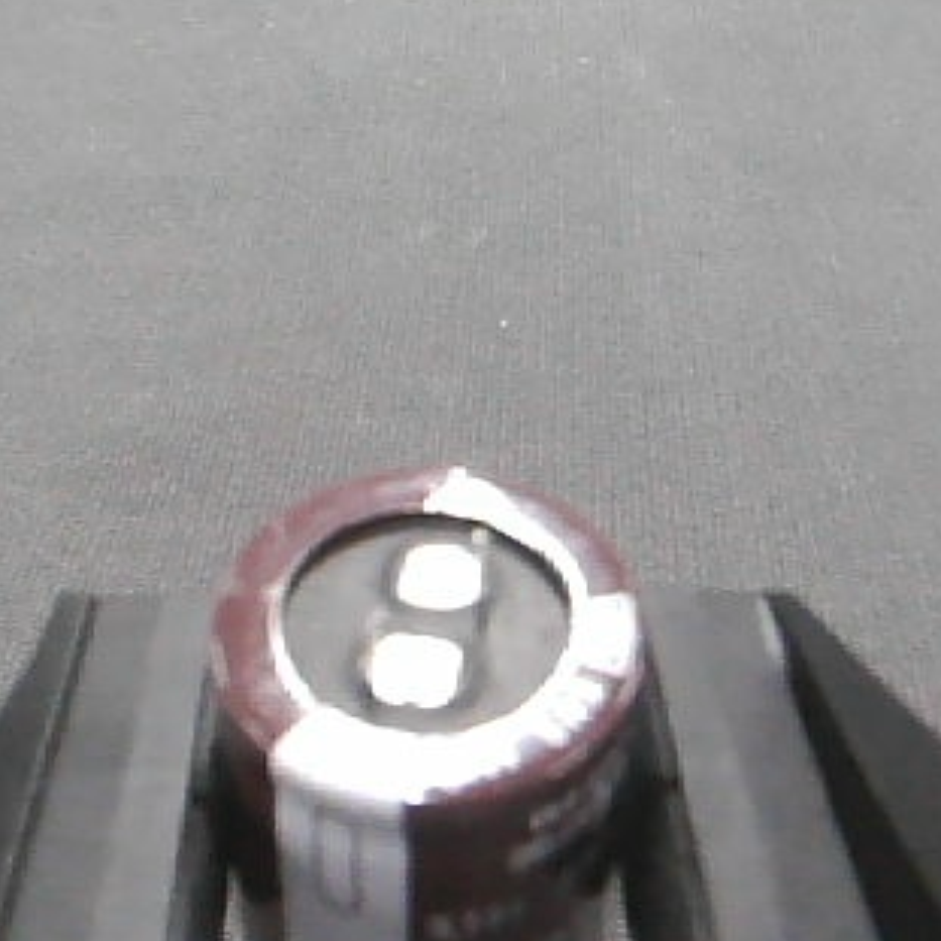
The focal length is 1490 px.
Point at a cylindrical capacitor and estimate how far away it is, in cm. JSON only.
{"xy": [428, 633], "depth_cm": 10.0}
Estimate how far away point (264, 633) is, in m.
0.098
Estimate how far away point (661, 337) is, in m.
0.437
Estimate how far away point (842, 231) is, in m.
0.483
